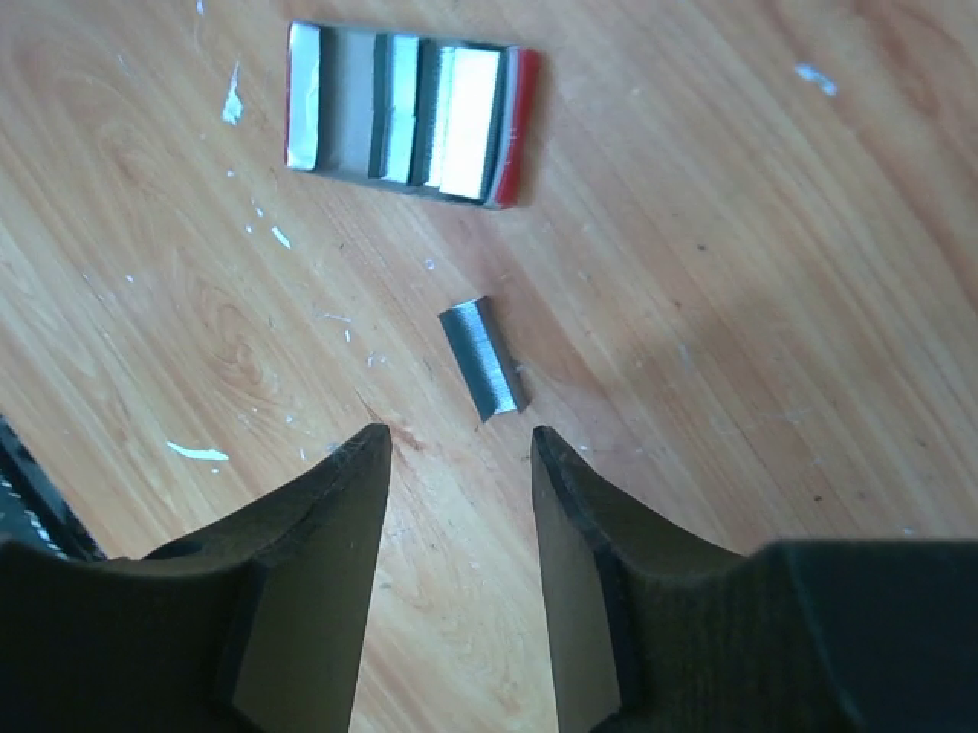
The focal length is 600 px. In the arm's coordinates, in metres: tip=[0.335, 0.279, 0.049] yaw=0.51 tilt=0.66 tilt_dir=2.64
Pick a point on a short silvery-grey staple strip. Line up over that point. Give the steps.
Short silvery-grey staple strip: at (469, 327)
Spot straight below the gripper: (498, 403)
Error right in the image ≈ -0.009 m
Error up in the image ≈ 0.021 m
Image right, in the arm's axes = (cos(yaw), sin(yaw)) = (cos(0.51), sin(0.51)) = (0.873, 0.488)
Image up, in the arm's axes = (-sin(yaw), cos(yaw)) = (-0.488, 0.873)
Move = error right * image right + error up * image up = -0.009 * (0.873, 0.488) + 0.021 * (-0.488, 0.873) = (-0.018, 0.014) m
New position = tip + move = (0.335, 0.279) + (-0.018, 0.014) = (0.317, 0.293) m
Length of the move = sqrt((-0.018)^2 + 0.014^2) = 0.023 m
Lined up already (within 0.02 m)? 0.023 >= 0.02, so no
